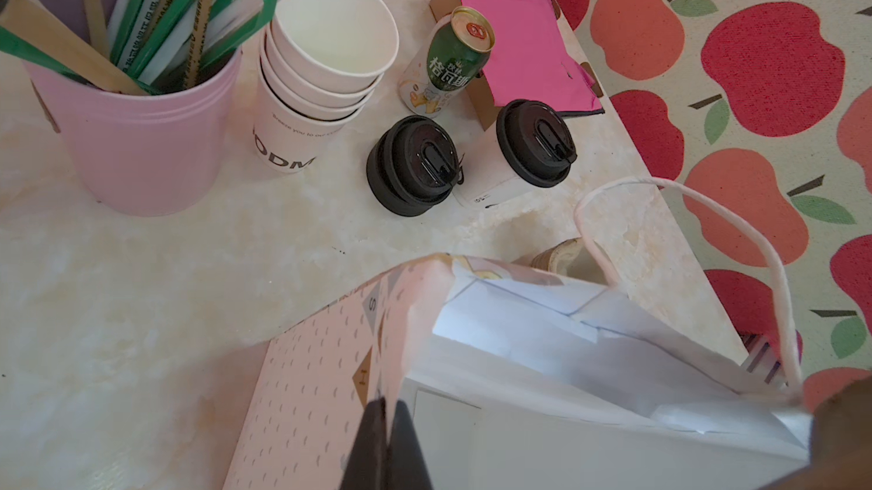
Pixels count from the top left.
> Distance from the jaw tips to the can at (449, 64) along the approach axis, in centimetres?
35.9 centimetres
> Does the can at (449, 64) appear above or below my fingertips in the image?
Above
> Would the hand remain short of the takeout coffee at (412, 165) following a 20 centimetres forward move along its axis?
Yes
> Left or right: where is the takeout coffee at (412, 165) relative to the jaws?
Right
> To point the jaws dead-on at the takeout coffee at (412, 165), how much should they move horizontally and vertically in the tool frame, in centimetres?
Right by 3.2 centimetres, down by 5.9 centimetres
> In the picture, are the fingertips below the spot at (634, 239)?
Yes
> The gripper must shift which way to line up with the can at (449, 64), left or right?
Right
